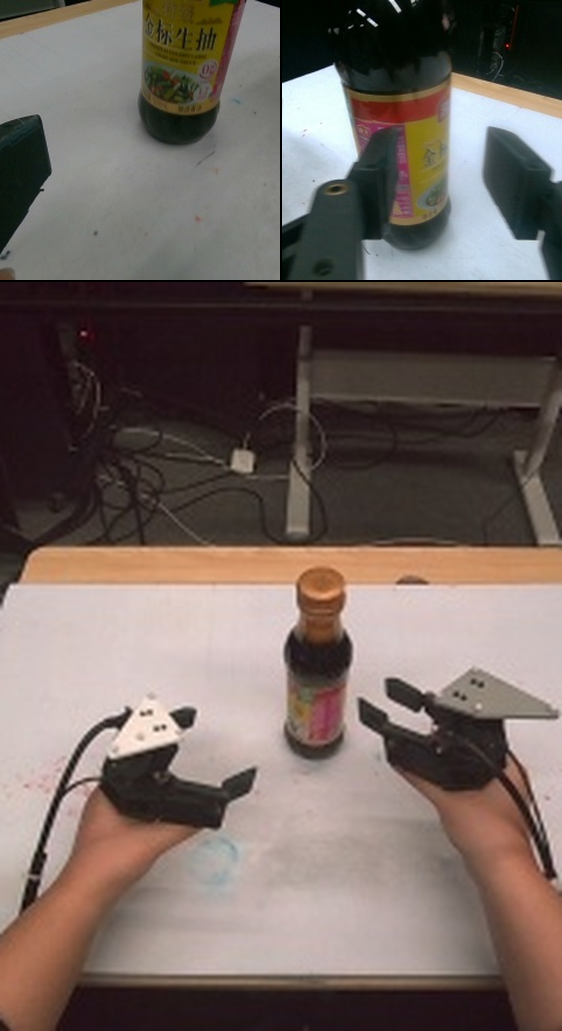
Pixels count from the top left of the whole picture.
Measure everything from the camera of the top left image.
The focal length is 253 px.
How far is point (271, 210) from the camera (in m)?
0.17
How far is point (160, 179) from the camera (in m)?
0.18
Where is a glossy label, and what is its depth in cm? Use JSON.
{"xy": [188, 52], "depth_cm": 14.6}
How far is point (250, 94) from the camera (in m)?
0.27
